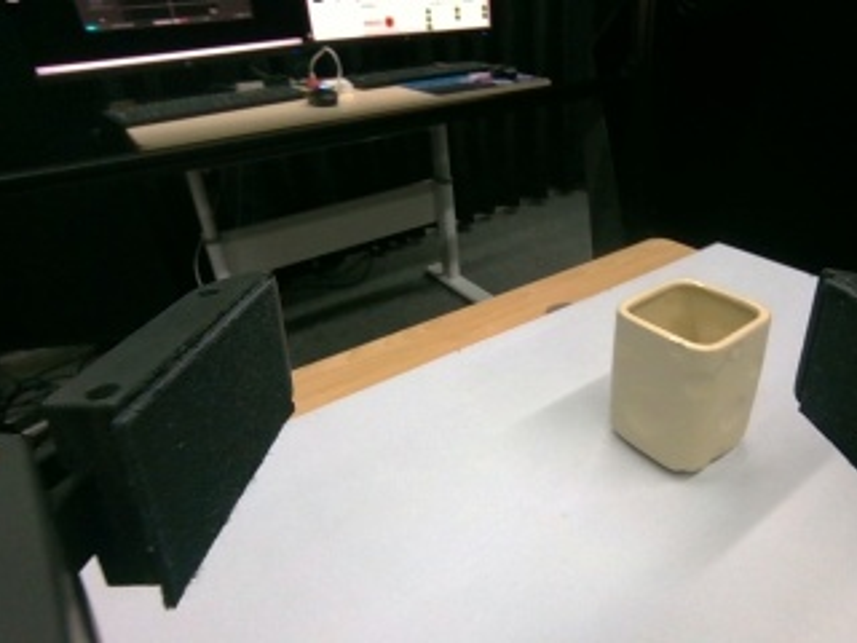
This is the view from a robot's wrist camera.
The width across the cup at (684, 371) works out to 9.6 cm.
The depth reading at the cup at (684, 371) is 36.0 cm.
